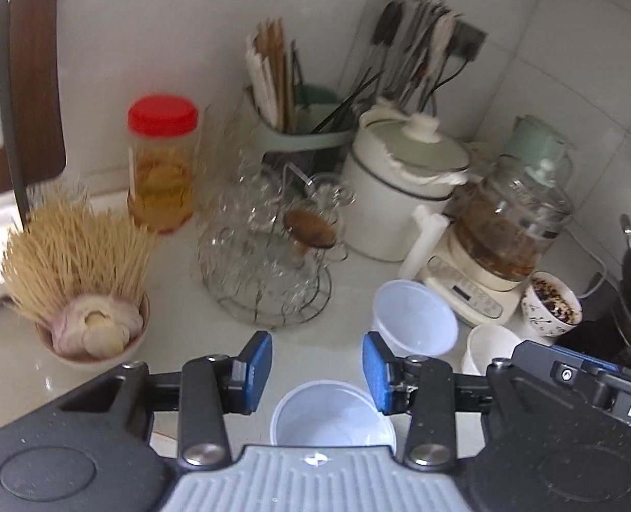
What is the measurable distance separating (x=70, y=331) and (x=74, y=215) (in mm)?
120

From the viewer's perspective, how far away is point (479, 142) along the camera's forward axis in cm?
108.0

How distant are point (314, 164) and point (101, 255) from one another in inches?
14.83

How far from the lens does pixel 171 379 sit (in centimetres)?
9.7

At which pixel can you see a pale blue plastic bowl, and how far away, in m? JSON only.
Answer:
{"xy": [332, 417], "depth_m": 0.390}

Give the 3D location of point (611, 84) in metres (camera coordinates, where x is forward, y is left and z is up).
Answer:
(0.726, -0.796, 0.458)

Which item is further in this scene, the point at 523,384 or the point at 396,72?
the point at 396,72

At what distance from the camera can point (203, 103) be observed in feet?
1.716

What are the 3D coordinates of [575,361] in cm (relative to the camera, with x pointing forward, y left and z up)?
(15.4, -12.9, -5.3)

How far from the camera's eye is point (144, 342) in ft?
1.269

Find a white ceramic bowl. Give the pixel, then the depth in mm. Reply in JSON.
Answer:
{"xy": [491, 348], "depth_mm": 500}

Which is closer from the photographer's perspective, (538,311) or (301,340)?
(301,340)

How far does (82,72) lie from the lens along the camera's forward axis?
37.6cm

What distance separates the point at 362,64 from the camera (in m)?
0.620

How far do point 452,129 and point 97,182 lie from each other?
35.83 inches

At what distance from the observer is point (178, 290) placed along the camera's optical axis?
45.3 cm

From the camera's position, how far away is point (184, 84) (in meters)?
0.483

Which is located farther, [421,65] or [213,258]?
[421,65]

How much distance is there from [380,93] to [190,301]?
475 millimetres
